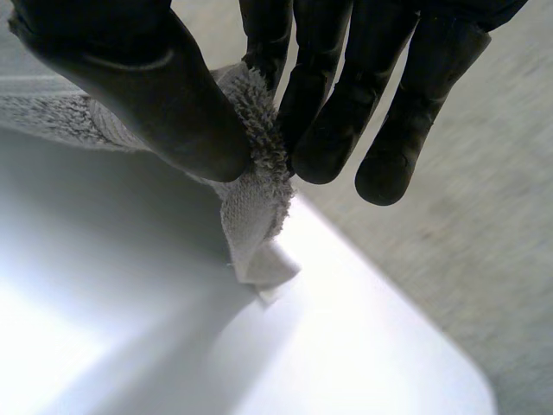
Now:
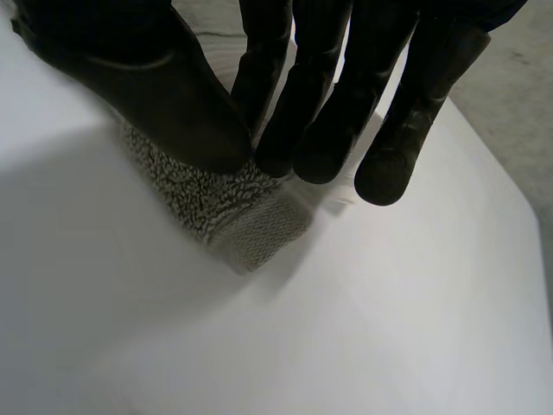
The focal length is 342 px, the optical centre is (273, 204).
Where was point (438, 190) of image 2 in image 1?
out of view
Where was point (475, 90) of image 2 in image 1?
[400, 264]
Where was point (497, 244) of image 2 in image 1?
out of view
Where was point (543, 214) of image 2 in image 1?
[499, 383]
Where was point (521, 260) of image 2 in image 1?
out of view
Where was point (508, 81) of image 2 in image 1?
[426, 257]
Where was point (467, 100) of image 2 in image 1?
[395, 273]
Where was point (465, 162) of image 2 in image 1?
[394, 365]
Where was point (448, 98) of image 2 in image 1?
[378, 273]
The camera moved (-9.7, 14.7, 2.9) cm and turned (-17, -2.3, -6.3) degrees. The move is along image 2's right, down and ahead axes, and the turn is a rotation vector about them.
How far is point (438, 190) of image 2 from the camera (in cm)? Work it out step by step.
Same point in image 1: out of view, so can't triangulate
Depth by eye ≈ 33.2 cm
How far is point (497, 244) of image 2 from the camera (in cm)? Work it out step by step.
Same point in image 1: out of view, so can't triangulate
Depth by eye ≈ 37.8 cm
